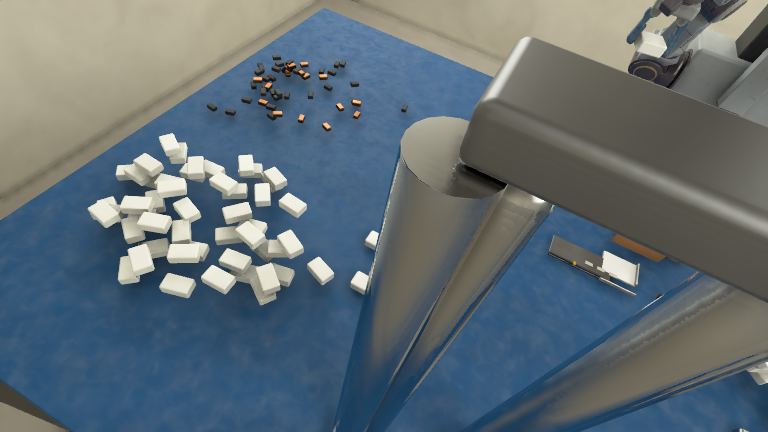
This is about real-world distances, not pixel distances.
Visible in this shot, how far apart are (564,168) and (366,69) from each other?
155.0 cm

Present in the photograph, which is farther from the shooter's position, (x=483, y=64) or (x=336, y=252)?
(x=483, y=64)

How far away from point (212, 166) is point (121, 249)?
294 millimetres

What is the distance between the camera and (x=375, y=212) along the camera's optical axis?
1.181 meters

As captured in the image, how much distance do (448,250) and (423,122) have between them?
72mm

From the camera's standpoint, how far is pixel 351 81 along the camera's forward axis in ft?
5.090

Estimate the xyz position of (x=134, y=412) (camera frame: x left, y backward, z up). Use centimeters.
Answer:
(48.3, -79.1, -38.1)

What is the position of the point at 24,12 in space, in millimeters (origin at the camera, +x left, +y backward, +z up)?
(1462, -1660, 828)

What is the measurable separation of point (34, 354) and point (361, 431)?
699 millimetres

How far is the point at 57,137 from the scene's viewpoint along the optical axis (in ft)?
6.610

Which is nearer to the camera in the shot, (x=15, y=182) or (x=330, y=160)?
(x=330, y=160)

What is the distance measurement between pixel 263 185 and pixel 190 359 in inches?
17.39

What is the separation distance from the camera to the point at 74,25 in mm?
1853

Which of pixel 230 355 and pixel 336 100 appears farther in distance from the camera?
pixel 336 100

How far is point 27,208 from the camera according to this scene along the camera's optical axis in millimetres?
1025

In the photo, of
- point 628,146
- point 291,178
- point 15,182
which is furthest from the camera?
point 15,182

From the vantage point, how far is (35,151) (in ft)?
6.397

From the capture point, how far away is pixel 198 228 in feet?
3.484

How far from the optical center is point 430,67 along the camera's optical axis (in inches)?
66.58

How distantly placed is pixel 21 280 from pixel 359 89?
1130mm

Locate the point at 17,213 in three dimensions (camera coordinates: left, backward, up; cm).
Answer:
(90.9, -101.2, 0.6)

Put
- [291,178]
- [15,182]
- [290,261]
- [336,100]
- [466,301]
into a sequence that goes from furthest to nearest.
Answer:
[15,182]
[336,100]
[291,178]
[290,261]
[466,301]

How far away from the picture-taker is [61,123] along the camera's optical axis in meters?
2.001
